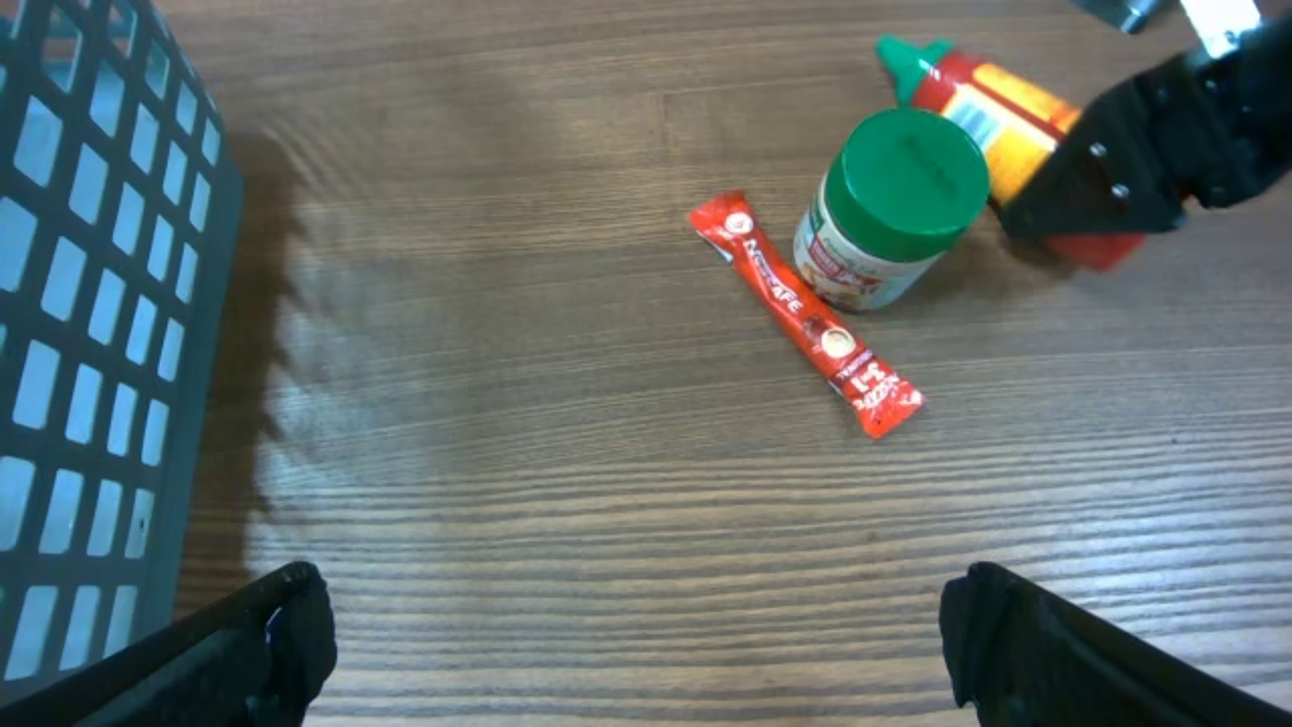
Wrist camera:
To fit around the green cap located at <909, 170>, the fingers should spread 6.3 centimetres.
